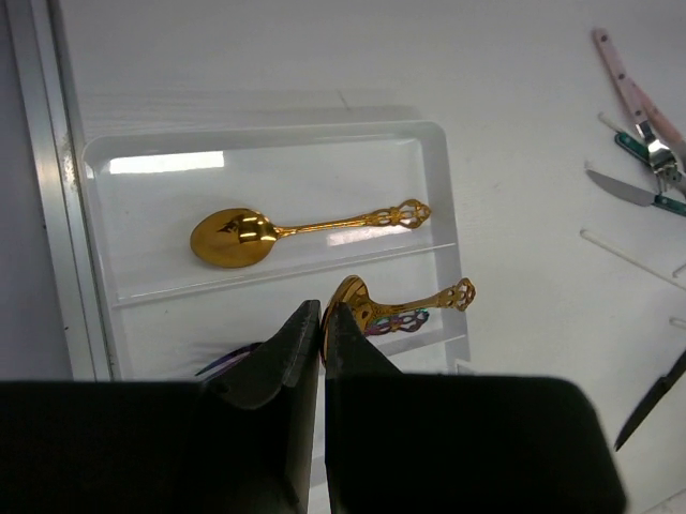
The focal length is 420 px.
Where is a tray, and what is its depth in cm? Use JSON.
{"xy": [179, 311], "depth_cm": 29.9}
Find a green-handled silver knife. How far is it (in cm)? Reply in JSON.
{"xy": [617, 187], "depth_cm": 47.5}
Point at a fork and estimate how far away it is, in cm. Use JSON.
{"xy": [660, 157], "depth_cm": 48.6}
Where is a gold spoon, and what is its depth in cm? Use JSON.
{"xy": [234, 238], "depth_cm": 28.6}
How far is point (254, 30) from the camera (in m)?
0.313
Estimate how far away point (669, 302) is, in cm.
52.4
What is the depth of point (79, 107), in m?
0.271
